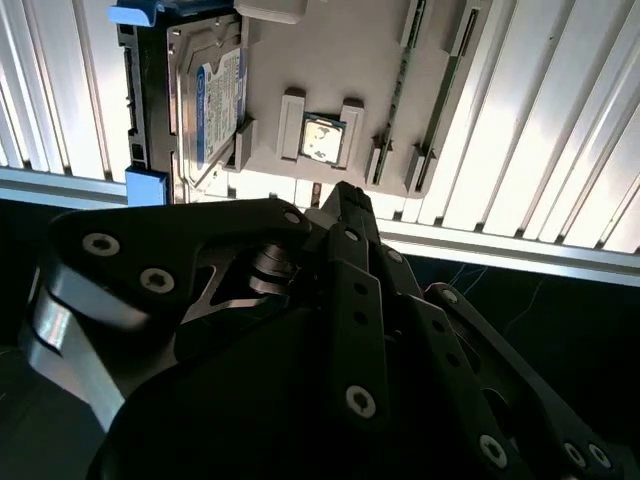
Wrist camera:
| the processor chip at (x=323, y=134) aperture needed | 0.033 m |
